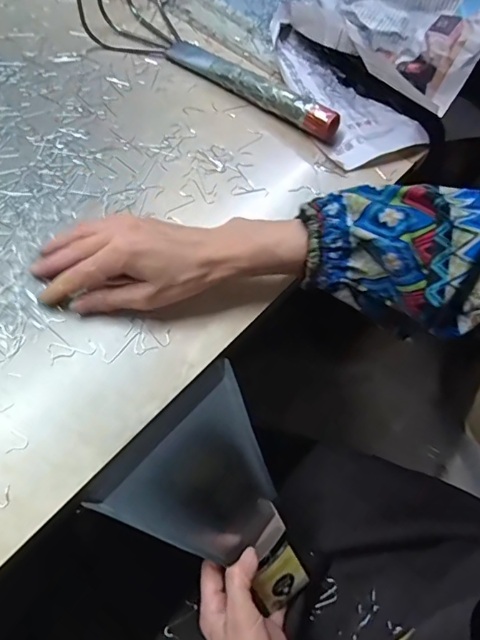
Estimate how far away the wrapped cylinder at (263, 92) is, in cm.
49.4
